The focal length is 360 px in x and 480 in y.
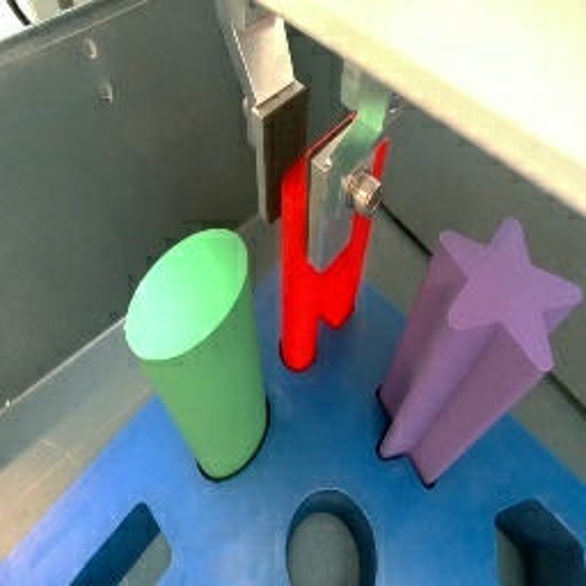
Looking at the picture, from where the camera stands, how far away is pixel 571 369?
0.241 meters

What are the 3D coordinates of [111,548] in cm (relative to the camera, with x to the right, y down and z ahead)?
(-8.8, 9.6, 17.7)

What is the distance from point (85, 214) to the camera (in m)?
0.239

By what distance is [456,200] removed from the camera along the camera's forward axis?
284 millimetres

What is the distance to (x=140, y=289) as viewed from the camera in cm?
11.0

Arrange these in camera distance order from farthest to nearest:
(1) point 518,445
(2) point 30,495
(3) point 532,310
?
1. (2) point 30,495
2. (1) point 518,445
3. (3) point 532,310

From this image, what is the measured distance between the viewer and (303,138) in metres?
0.143

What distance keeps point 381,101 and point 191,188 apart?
21.0 centimetres

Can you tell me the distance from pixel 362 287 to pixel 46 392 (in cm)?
22.9

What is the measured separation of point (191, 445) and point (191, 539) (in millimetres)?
43

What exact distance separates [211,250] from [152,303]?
22mm

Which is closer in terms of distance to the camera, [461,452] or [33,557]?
[461,452]

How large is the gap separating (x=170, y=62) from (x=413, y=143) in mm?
198

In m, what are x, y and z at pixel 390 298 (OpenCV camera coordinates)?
(0.083, 0.004, 0.285)

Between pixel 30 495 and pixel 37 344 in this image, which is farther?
pixel 37 344

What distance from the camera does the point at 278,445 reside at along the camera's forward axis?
189 millimetres

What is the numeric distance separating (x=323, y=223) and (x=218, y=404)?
6.1cm

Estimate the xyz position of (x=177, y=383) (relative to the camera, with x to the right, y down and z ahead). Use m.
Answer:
(-0.034, 0.021, 0.110)

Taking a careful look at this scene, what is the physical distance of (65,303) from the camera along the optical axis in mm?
251

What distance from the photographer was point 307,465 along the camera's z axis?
18.4cm

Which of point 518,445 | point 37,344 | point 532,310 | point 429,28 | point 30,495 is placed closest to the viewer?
point 429,28

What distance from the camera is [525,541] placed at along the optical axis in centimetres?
20.0

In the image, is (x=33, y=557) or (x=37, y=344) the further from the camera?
(x=37, y=344)
